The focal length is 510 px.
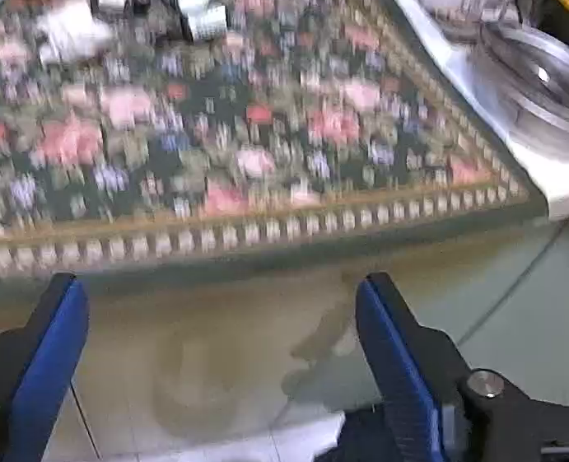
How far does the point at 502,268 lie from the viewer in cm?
66.1

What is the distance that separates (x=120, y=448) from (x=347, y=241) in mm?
634

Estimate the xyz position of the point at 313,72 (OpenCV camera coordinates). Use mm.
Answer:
(35, -177, 550)

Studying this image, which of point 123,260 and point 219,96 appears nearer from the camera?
point 123,260

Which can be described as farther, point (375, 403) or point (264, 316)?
point (375, 403)

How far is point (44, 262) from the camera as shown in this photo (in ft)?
1.072

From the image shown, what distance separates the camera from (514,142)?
21.56 inches

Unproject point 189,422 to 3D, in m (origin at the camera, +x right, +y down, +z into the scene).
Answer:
(-0.141, 0.308, 0.758)

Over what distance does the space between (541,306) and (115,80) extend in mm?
665

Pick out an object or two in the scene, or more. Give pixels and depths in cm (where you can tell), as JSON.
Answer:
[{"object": "floral cloth", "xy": [132, 135], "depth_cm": 42.4}, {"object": "steel basin", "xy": [552, 94]}, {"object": "small silver can", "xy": [113, 1], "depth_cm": 53.4}, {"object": "crumpled white tissue", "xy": [74, 28], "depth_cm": 45.0}, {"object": "dark cloth", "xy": [366, 456], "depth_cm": 100.4}]

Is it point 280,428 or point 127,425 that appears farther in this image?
point 280,428

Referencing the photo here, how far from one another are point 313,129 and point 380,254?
5.50 inches

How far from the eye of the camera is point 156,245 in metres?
0.359

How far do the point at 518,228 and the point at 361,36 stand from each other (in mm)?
324

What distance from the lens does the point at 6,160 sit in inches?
14.65

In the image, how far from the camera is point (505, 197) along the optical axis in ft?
1.576

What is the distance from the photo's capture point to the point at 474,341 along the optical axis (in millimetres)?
857

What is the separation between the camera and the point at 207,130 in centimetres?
44.9
